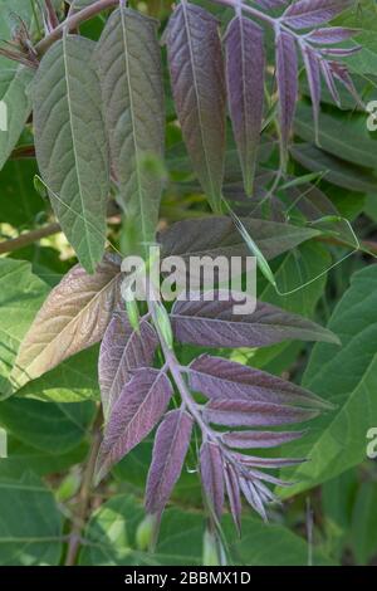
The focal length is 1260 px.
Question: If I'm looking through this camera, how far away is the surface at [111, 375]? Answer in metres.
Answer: That's 0.382 metres.

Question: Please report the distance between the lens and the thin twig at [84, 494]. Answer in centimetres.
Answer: Close to 53.7 centimetres.

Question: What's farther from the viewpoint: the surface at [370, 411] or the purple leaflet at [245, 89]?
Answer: It's the surface at [370, 411].

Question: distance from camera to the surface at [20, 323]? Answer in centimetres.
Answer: Depth: 43.5 centimetres.

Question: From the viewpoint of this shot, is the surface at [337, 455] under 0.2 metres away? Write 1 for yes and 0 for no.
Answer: 0

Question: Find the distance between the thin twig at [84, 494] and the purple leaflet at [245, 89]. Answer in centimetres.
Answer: 23.0 centimetres

